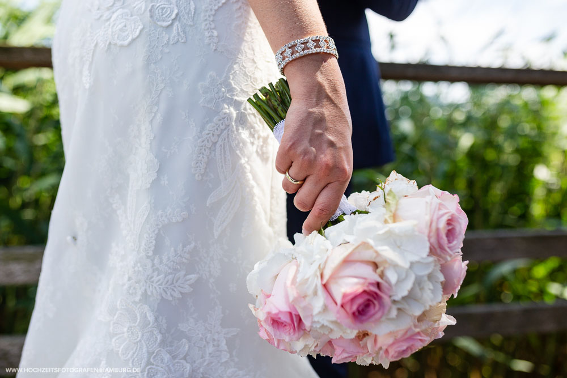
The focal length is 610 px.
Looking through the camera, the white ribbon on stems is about 0.67 m away.
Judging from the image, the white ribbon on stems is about 0.13 m long.
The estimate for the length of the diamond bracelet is 0.06 m.
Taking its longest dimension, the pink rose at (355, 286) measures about 0.08 m.
